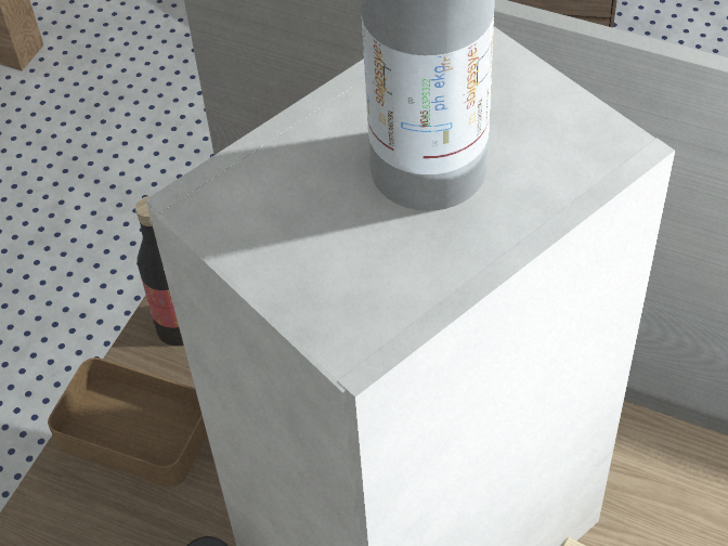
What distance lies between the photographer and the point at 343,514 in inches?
41.65

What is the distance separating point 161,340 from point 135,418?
0.377 feet

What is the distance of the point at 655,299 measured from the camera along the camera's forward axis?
1641 millimetres

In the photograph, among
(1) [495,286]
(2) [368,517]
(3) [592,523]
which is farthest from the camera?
(3) [592,523]

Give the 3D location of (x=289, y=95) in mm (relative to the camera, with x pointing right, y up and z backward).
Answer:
(-90, 216, -1641)

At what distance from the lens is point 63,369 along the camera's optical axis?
2.685 m

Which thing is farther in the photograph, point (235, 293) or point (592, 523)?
point (592, 523)

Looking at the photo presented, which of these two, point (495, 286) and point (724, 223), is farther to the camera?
point (724, 223)

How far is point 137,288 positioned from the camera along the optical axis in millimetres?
2801

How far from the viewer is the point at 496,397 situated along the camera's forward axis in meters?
1.065

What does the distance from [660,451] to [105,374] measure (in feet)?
2.170

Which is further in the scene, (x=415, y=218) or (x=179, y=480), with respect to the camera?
(x=179, y=480)

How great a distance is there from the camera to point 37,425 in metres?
2.609

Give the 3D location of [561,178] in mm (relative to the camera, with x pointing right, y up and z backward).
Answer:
(147, 71, -1004)

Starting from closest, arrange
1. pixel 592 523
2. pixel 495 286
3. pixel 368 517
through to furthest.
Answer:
pixel 495 286 → pixel 368 517 → pixel 592 523

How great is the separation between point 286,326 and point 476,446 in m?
0.246

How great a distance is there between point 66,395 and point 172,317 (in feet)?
0.504

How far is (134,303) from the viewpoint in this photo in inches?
109.35

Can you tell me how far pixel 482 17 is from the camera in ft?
2.834

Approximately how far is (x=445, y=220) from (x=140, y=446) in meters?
0.713

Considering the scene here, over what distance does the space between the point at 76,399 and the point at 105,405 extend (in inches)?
1.39

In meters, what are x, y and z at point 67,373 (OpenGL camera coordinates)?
(-0.589, -0.199, -2.680)

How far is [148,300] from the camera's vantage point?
160.7 centimetres
